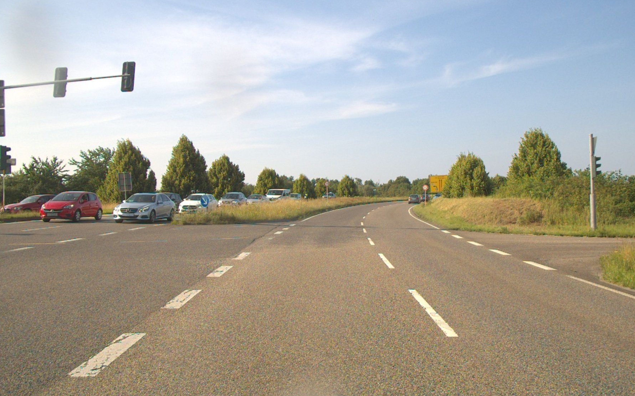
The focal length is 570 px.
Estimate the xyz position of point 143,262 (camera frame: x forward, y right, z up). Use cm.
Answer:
(1274, -384, -135)

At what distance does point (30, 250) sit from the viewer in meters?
15.2

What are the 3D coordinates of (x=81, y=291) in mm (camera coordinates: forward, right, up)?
(8982, -3643, -1382)

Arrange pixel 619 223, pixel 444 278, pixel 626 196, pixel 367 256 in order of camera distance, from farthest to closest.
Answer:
pixel 626 196 > pixel 619 223 > pixel 367 256 > pixel 444 278

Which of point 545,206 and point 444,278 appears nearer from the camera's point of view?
point 444,278

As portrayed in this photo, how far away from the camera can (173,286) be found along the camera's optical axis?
944 centimetres

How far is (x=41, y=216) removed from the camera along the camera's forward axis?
3140 centimetres

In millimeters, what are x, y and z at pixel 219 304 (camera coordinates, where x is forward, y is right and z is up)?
(8001, -1355, -1415)

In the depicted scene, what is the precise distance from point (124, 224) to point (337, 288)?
64.5 feet

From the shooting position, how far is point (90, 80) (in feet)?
92.1

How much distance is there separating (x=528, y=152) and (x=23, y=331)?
43.7 meters

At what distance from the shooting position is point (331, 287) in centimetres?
956

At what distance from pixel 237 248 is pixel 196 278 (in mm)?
5721

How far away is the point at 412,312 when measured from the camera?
768 centimetres

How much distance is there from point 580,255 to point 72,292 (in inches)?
500

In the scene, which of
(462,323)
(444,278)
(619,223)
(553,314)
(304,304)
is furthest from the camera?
(619,223)

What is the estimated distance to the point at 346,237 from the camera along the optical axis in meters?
21.4

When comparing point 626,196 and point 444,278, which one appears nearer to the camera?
point 444,278

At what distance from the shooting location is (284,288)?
941 cm

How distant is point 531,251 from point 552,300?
27.5 ft

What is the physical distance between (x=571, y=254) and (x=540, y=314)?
8979 millimetres

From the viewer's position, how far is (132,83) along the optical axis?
28033mm

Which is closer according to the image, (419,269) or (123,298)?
(123,298)
